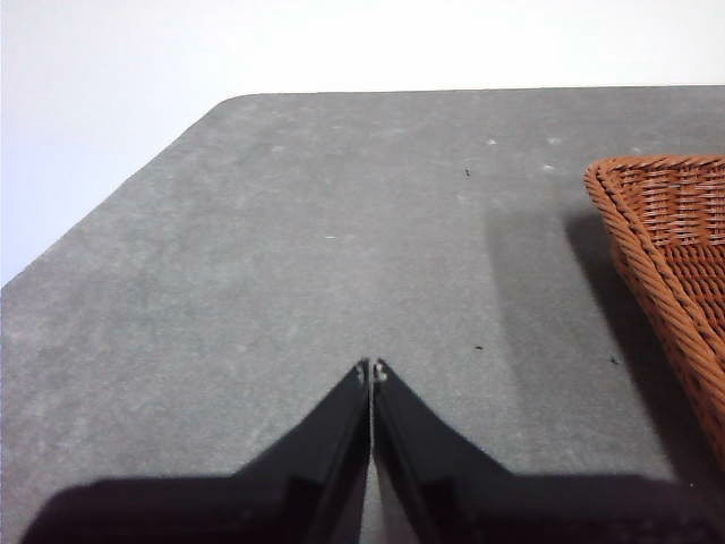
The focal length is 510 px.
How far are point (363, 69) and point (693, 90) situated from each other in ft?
1.42

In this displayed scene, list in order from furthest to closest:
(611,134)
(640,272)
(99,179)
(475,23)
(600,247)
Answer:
(99,179)
(475,23)
(611,134)
(600,247)
(640,272)

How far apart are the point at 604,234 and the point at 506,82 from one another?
1.292 ft

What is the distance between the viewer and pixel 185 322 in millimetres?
333

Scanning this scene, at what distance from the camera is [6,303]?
0.36 m

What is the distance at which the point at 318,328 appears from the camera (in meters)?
0.32

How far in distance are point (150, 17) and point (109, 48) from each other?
2.99 inches

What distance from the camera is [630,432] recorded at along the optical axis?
248mm

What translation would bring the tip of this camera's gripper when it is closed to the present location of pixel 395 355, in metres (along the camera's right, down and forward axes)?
(0.015, 0.021, 0.166)

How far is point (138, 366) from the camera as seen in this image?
0.30 metres

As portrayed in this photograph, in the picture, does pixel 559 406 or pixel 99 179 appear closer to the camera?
pixel 559 406

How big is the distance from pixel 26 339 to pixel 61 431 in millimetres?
93

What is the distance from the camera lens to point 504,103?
26.11 inches

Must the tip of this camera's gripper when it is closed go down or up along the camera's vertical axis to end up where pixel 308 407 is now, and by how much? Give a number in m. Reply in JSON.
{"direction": "down", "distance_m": 0.044}

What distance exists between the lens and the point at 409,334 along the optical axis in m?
0.31

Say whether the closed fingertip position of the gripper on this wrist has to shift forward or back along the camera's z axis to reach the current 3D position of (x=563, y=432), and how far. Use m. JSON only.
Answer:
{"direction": "forward", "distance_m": 0.117}

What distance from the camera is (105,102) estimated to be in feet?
2.49

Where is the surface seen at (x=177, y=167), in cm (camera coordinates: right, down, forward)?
(-20.6, -11.2, 54.8)

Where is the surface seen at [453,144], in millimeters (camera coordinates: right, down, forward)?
(90, -140, 562)

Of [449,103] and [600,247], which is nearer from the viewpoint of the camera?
[600,247]

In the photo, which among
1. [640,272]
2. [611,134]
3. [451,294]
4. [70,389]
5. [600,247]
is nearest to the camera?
[640,272]

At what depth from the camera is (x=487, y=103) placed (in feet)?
2.19

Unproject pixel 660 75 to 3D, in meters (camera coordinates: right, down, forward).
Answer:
(0.386, -0.263, 0.688)

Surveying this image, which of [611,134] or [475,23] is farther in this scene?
[475,23]

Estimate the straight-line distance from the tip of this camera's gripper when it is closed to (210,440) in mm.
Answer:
158

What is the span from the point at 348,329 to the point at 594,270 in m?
0.18

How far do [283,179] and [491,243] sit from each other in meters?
0.22
